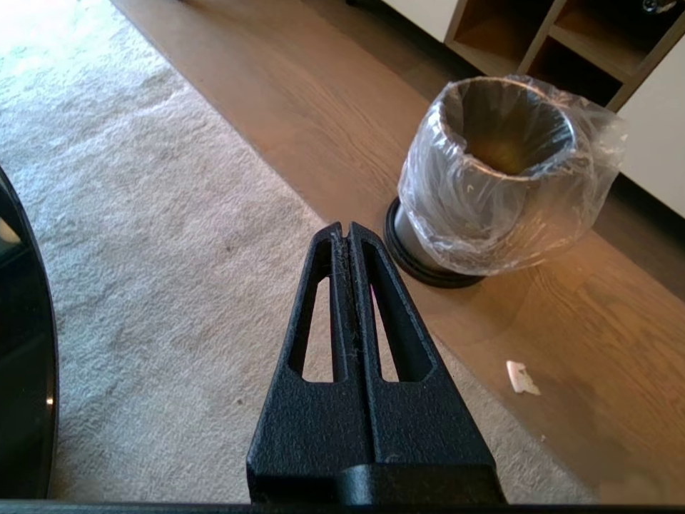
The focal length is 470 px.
| pixel 247,45 z-depth | 1182 mm |
| closer to viewer pixel 150,60 vs pixel 233,255 | pixel 233,255 |
| pixel 554,368 z distance from camera | 837 mm |
